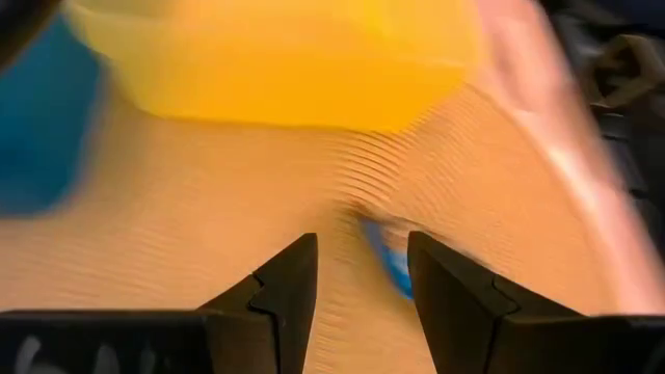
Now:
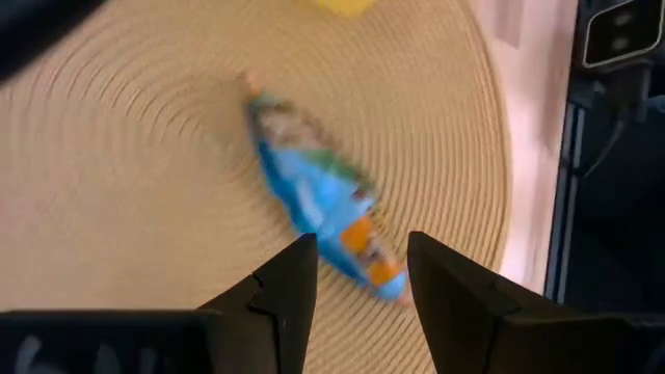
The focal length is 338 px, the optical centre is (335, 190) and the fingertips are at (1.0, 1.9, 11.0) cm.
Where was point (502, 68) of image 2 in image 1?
[531, 129]
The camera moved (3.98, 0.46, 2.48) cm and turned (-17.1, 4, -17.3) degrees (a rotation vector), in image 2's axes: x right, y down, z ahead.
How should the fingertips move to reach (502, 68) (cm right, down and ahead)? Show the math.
Match in image 1: (531, 129)
Lens distortion: small
With the camera's turn undone = (531, 129) rotated by (17.1, -4, 17.3) degrees = (539, 85)
Shift in x = 539 - 502 = 37 px
Pixels from centre = 539 - 335 = 204 px
Depth = (focal length * move right - pixels from centre * move ahead) / shift = (338 * 3.98 - 204 * 2.48) / 37 = (1345.24 - 505.92) / 37 = 839.32 / 37 = 22.7 cm
Right of the camera ≈ 11.3 cm
Down from the camera ≈ -8.4 cm
Offset = (right, down, depth) - fingertips = (11.3, -8.4, 22.7) - (1.0, 1.9, 11.0) = (10.3, -10.3, 11.7) cm
Between the fingers? no
